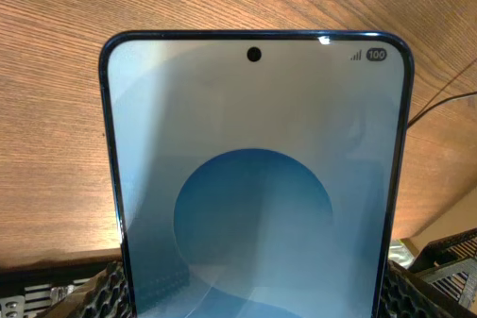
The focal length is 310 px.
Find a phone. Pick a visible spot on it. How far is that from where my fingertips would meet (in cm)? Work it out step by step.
Where the fingertips would meet: at (253, 279), depth ≈ 9.5 cm
Phone: at (257, 116), depth ≈ 7.5 cm
Forward = object depth - fingertip depth = 7.5 - 9.5 = -2.0 cm
Right of the fingertips ≈ 0.1 cm
Down from the fingertips ≈ -4.7 cm
Distance = sqrt(forward^2 + right^2 + down^2) = sqrt((-2.0)^2 + 0.1^2 + (-4.7)^2) = 5.1 cm
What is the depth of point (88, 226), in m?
0.304
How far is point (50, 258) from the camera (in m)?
0.314
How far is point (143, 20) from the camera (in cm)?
19.5
